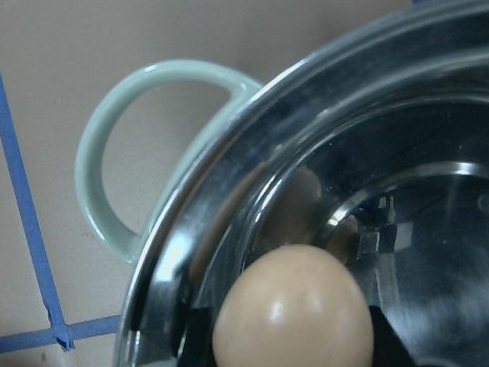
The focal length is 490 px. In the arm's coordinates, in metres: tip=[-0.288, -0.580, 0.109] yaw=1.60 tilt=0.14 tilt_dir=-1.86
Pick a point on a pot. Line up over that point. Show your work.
Pot: at (413, 150)
Going straight down, the gripper lands at: (284, 337)
Gap right in the picture ≈ 0.051 m
Gap up in the picture ≈ 0.060 m
Picture right, in the arm's axes = (cos(yaw), sin(yaw)) = (cos(1.60), sin(1.60)) = (-0.029, 1.000)
Picture up, in the arm's axes = (-sin(yaw), cos(yaw)) = (-1.000, -0.029)
Move = gap right × picture right + gap up × picture up = 0.051 × (-0.029, 1.000) + 0.060 × (-1.000, -0.029) = (-0.061, 0.049) m
Goal = tip + move = (-0.288, -0.580) + (-0.061, 0.049) = (-0.349, -0.531) m
Distance to move = √((-0.061)² + 0.049²) = 0.078 m
Already lined up (within 0.02 m)? 0.078 ≥ 0.02, so no
